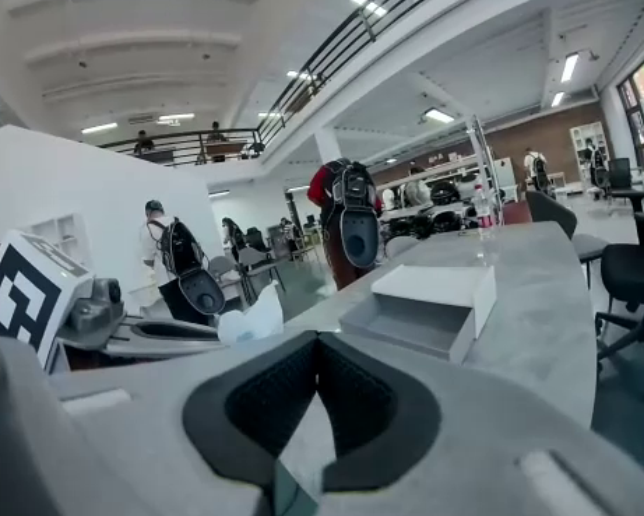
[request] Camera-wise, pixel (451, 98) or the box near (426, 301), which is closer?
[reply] That's the box near (426, 301).
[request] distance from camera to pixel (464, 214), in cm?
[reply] It's about 204.8 centimeters away.
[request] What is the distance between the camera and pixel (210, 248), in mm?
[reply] I'd say 3036 millimeters.
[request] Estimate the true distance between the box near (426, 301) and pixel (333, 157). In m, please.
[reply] roughly 3.217 meters
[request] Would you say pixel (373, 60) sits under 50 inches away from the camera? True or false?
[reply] False
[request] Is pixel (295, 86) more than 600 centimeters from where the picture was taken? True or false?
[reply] False
